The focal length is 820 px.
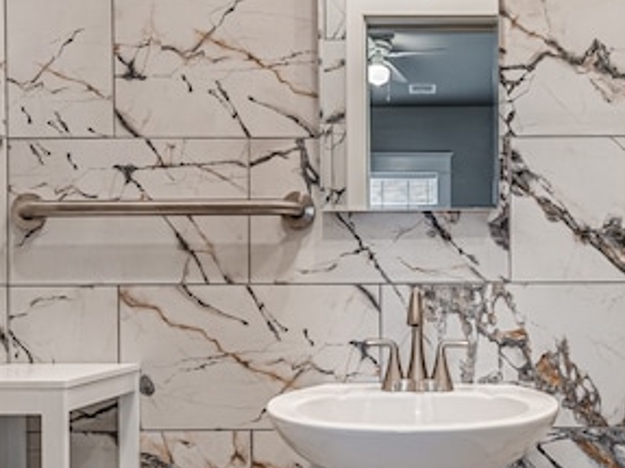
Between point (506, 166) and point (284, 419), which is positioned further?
point (506, 166)

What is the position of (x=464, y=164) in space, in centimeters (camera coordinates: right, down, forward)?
(33, -15, 174)

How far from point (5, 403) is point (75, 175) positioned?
591mm

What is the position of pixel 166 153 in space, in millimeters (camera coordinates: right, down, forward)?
(-307, -169, 1885)

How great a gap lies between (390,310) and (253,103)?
0.54 m

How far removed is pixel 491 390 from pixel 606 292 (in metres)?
0.34

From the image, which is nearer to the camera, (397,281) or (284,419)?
(284,419)

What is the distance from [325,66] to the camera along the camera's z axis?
1.82 metres

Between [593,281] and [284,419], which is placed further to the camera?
[593,281]

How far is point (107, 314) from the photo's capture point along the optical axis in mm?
1860

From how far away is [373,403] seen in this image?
1.60 metres

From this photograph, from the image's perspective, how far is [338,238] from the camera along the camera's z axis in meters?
1.80

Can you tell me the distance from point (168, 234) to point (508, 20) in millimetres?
871

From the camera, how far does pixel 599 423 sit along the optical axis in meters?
1.66

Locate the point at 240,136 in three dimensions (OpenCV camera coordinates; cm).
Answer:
(-15, -21, 186)

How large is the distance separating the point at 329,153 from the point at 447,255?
1.10 feet

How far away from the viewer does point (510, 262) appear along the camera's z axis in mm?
1729

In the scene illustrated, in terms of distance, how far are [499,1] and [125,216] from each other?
0.93 metres

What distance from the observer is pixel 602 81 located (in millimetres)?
1731

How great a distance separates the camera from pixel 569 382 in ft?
5.50

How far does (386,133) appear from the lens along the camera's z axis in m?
1.77
